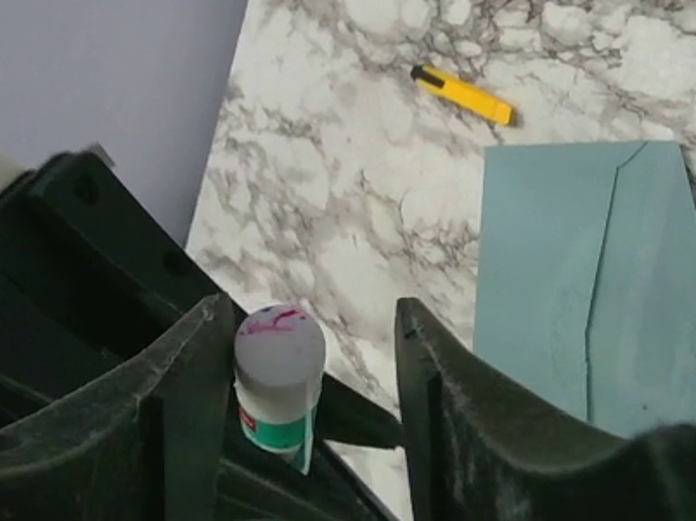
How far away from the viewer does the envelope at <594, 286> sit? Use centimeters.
About 39.6cm
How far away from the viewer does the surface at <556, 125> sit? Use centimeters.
About 41.6cm
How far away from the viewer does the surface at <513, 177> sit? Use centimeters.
About 43.8cm
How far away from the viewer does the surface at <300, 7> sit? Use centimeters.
About 62.0cm
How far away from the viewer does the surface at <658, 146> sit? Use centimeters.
About 36.6cm
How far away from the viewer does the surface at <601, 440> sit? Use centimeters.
About 7.0cm
